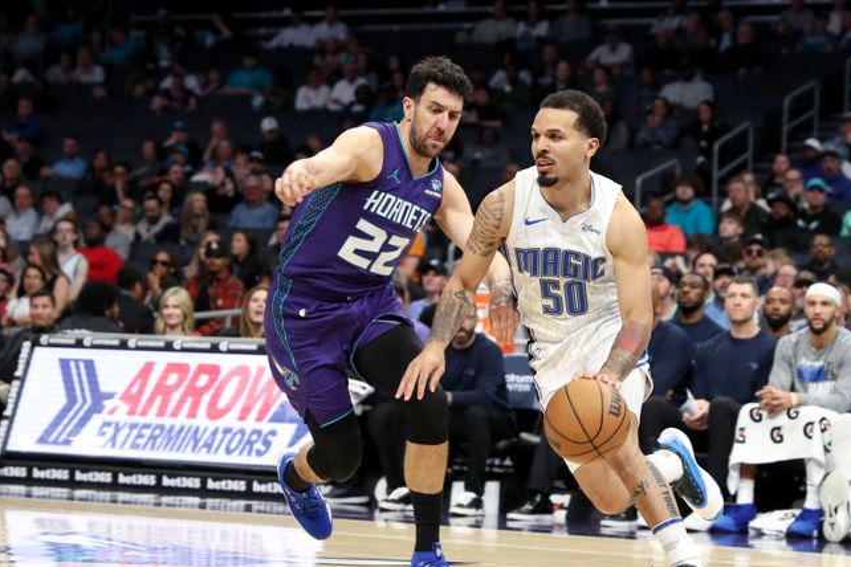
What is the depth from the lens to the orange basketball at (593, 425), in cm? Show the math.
Edge pixels: (543, 419), (633, 419)
Real size across the view ≈ 29.2 cm
Size in the image = 633 - 543 = 90 px
Focal length ≈ 1620 px
Distance from the camera = focal length * real size / size in the image = 1620 * 29.2 / 90 = 525.6 cm
